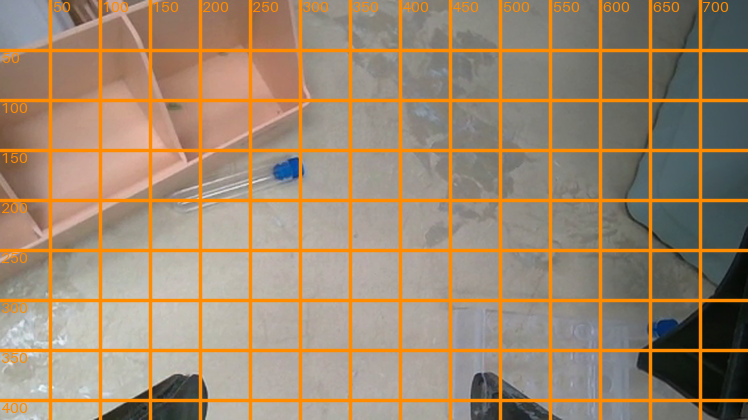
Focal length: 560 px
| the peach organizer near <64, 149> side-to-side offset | left: 5.8 inches |
